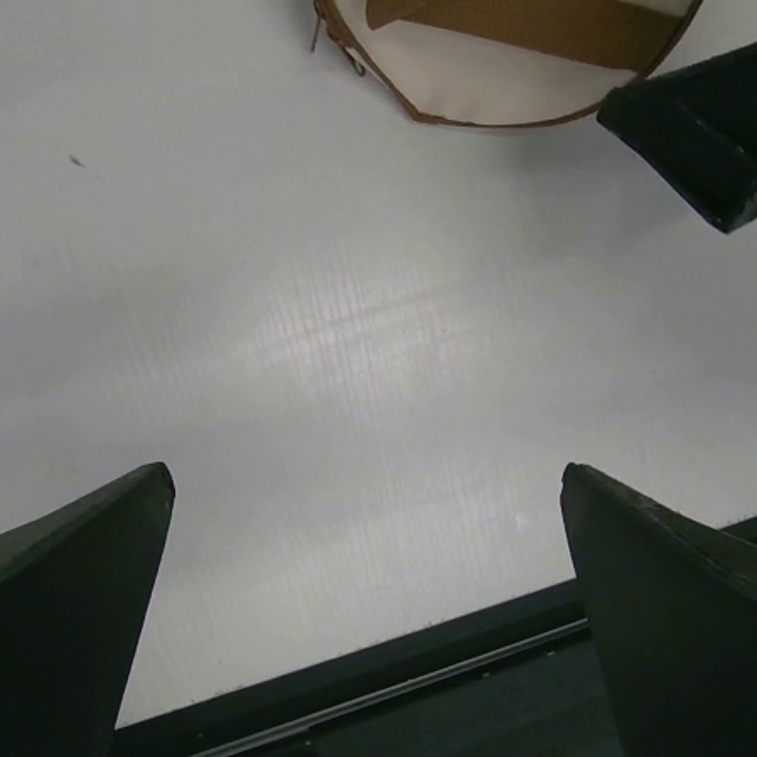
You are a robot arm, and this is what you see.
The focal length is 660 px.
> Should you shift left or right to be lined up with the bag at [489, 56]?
right
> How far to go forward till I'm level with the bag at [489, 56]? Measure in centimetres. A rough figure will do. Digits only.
28
